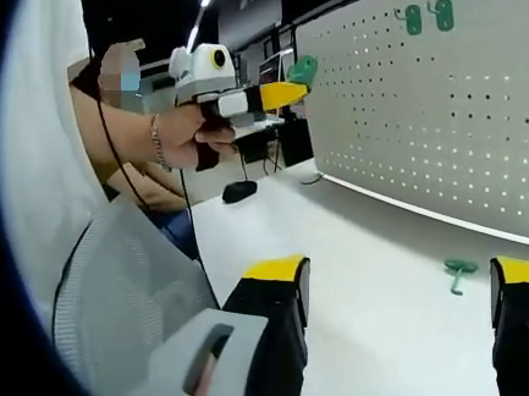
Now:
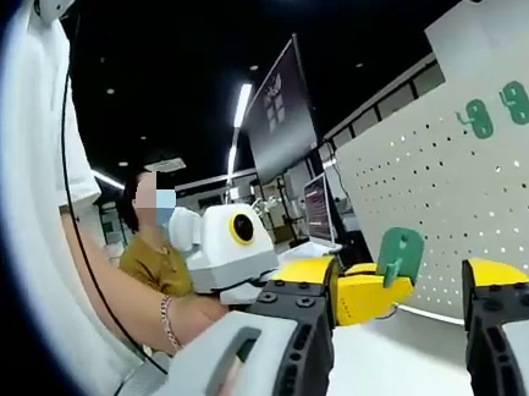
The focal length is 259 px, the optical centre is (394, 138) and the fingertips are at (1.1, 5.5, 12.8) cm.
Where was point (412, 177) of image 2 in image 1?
[353, 57]
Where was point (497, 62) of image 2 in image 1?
out of view
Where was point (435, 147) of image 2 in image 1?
[376, 34]
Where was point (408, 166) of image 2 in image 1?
[352, 47]
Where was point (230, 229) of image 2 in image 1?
[211, 58]
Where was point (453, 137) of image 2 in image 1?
[391, 29]
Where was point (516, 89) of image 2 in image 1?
[445, 4]
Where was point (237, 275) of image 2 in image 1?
[211, 87]
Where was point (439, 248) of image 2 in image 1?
[365, 124]
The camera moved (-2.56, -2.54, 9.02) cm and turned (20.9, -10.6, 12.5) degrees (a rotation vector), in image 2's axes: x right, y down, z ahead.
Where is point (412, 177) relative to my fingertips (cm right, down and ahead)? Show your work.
Same point in image 1: (353, 57)
Lens distortion: too large to triangulate
Depth by eye ≈ 37.7 cm
Right of the camera = (x − centre x) × depth ÷ focal length = (412 − 394) × 37.7 ÷ 259 = 2.6 cm
Down from the camera = (y − centre y) × depth ÷ focal length = (177 − 138) × 37.7 ÷ 259 = 5.7 cm
From the fingertips = (right, down, depth) − fingertips = (2.6, 5.7, 37.7) − (1.1, 5.5, 12.8) = (1.5, 0.2, 24.9) cm
Would the fingertips close on that exact spot? no
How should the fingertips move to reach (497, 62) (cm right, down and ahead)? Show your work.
Same point in image 1: out of view, so can't triangulate
Depth by eye ≈ 25.0 cm
Right of the camera ≈ 10.9 cm
Down from the camera ≈ -8.0 cm
From the fingertips = (right, down, depth) − fingertips = (10.9, -8.0, 25.0) − (1.1, 5.5, 12.8) = (9.8, -13.5, 12.2) cm
Would the fingertips close on that exact spot? no
